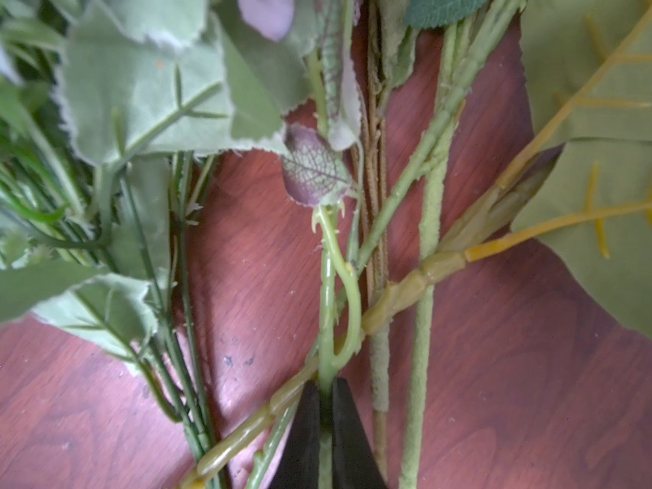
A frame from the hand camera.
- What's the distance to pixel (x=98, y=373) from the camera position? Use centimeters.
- 10.9 centimeters.
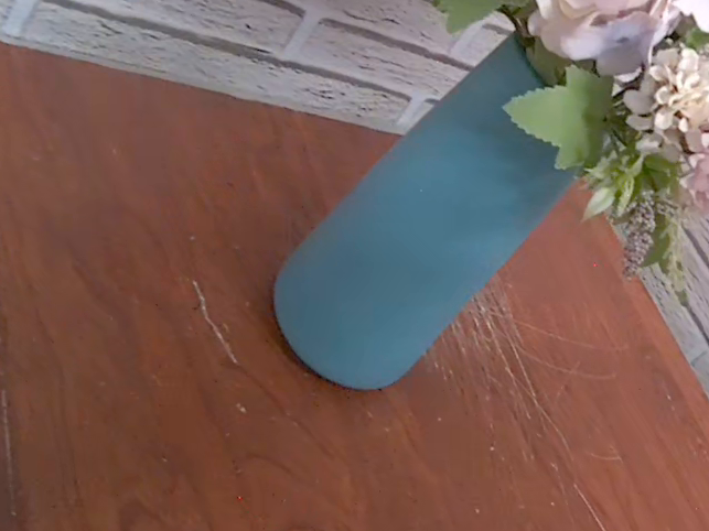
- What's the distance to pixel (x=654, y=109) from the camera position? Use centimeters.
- 25.9 centimeters.
